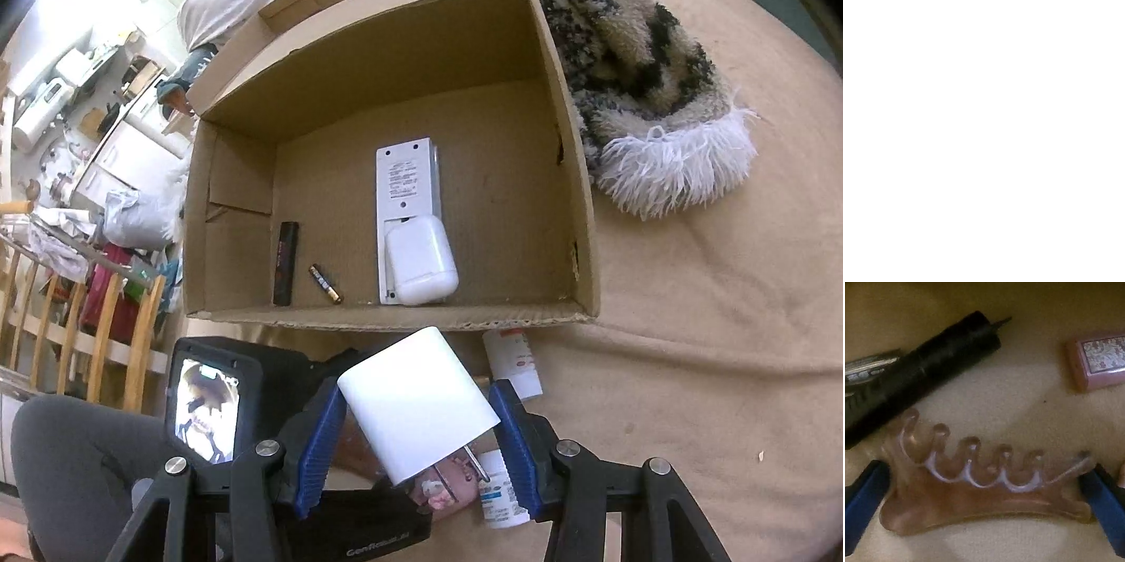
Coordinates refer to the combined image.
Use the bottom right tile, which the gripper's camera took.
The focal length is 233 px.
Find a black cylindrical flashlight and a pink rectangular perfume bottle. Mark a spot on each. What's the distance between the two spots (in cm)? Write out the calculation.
Black cylindrical flashlight: pixel (915, 377), depth ≈ 8.9 cm
Pink rectangular perfume bottle: pixel (1111, 362), depth ≈ 9.1 cm
Difference across the image ≈ 8.3 cm
Depth difference = 9.1 − 8.9 = 0.2 cm
Distance = √(difference across the image² + depth difference²) = √(8.3² + 0.2²) = 8.3 cm
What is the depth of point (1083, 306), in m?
0.102
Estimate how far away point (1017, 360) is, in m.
0.100
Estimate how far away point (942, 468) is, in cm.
9.5
